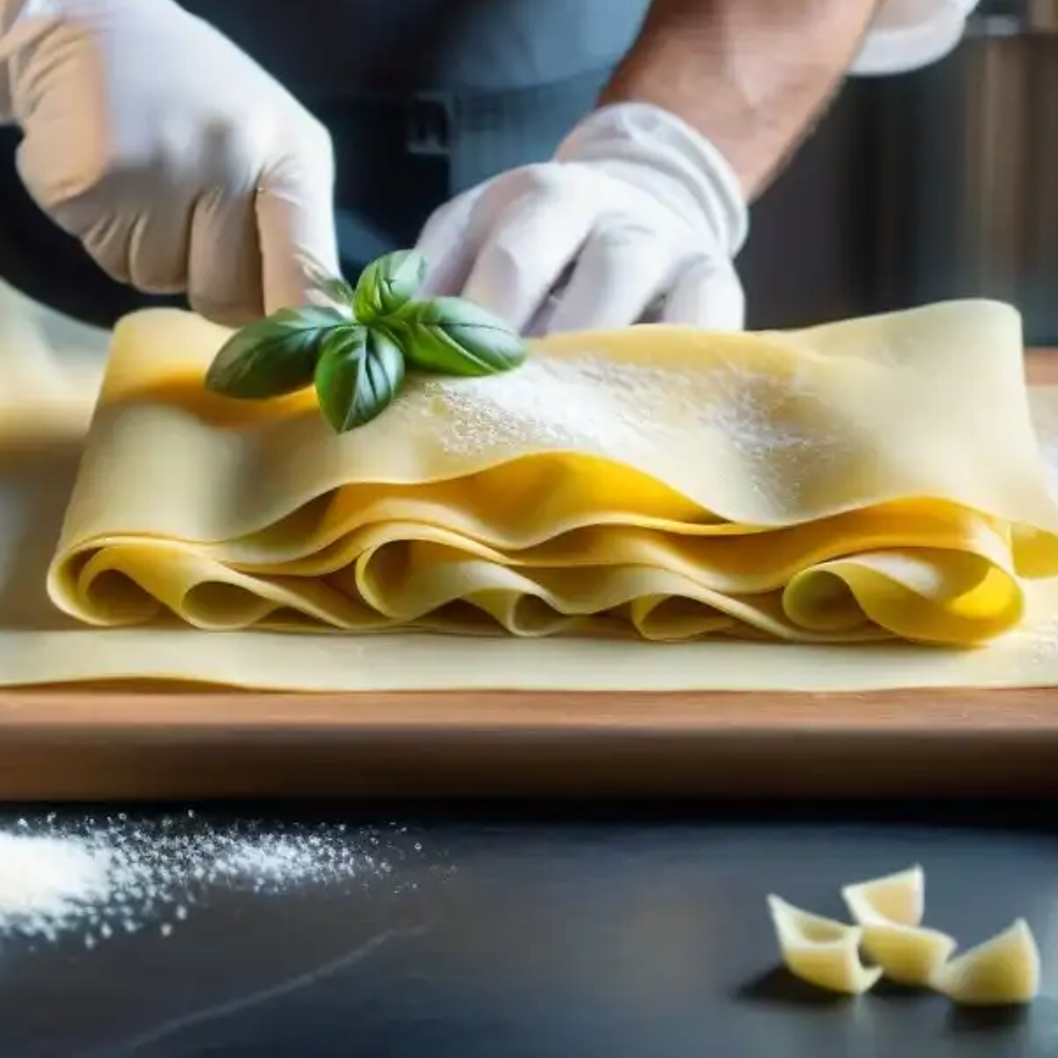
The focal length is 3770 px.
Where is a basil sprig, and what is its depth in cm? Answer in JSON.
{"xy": [362, 347], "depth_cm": 121.4}
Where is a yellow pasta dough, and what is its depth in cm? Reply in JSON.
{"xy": [582, 487], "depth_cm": 117.6}
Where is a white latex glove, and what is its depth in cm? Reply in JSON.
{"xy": [115, 106], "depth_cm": 138.4}
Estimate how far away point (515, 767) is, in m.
1.08
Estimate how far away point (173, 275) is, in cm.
143.3
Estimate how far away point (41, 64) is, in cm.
143.5
